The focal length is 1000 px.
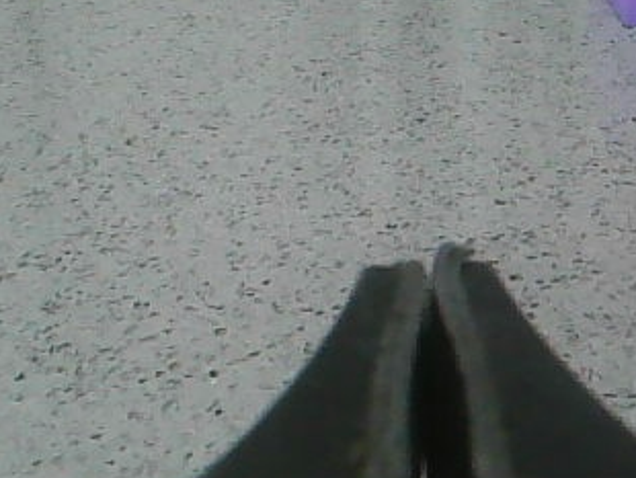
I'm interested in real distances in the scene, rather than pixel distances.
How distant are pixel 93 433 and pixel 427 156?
12.9 centimetres

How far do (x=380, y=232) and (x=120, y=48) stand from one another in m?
0.161

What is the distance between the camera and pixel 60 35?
1.293 ft

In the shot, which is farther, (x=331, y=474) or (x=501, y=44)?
(x=501, y=44)

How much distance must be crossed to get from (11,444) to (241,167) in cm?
11.1

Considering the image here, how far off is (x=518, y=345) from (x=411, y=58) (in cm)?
27.7

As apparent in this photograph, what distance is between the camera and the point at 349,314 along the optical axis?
0.102m

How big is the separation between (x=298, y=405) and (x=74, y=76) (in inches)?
11.78

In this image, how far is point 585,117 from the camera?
0.313 meters

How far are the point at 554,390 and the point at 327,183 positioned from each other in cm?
20.9

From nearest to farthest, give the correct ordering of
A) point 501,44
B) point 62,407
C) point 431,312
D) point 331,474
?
point 331,474 → point 431,312 → point 62,407 → point 501,44

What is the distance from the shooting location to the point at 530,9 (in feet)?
1.288

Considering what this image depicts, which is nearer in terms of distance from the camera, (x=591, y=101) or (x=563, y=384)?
(x=563, y=384)

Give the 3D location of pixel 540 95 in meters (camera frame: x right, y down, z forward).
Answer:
(0.074, -0.047, 0.329)

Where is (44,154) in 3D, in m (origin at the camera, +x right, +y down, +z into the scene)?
(-0.082, -0.026, 0.315)

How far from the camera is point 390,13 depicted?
1.302 feet

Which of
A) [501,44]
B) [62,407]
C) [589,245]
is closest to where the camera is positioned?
[62,407]

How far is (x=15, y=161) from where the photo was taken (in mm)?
314

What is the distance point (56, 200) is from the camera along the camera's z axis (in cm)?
29.3

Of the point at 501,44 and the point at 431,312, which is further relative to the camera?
the point at 501,44

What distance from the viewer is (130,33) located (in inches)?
15.46

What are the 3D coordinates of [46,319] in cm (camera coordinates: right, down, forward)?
(-6.3, 1.8, 24.9)

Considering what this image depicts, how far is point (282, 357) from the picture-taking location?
230 mm
